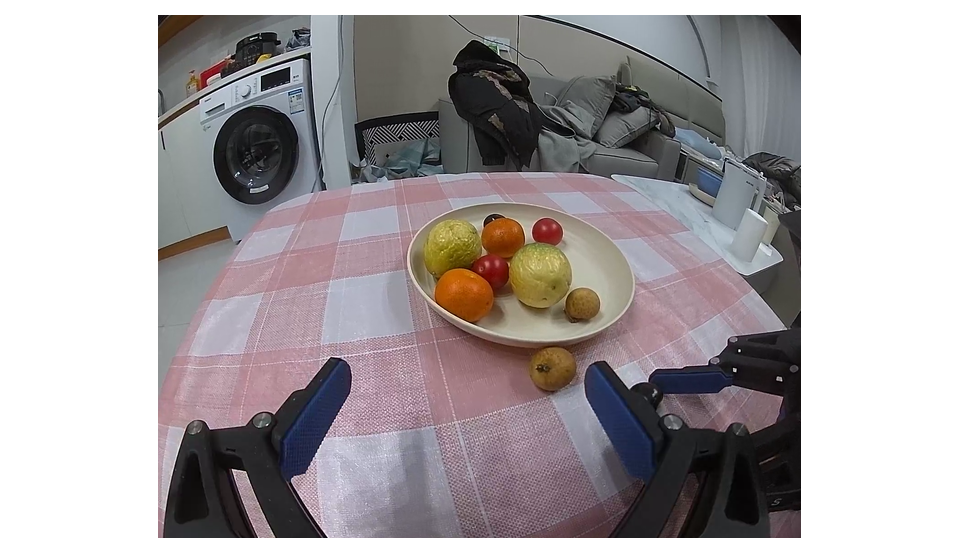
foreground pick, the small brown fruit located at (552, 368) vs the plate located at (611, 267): The small brown fruit
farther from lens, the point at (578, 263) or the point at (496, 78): The point at (496, 78)
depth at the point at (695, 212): 33in
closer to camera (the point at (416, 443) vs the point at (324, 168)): The point at (416, 443)
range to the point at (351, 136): 53in
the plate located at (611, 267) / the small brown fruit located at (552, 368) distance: 7in
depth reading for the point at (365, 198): 18in
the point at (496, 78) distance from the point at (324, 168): 37in
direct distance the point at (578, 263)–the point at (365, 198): 14in
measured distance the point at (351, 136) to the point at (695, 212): 69in
